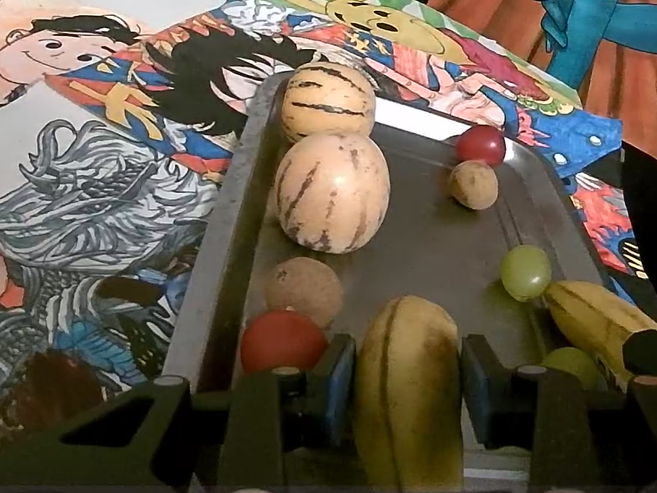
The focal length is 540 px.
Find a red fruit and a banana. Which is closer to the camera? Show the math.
Red fruit: pixel (481, 142), depth ≈ 34.0 cm
Banana: pixel (408, 397), depth ≈ 13.1 cm
Comparison: 13.1 < 34.0
Answer: banana
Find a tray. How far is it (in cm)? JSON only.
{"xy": [436, 250], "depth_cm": 26.9}
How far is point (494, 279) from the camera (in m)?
0.268
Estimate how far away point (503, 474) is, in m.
0.173
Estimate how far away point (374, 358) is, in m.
0.140
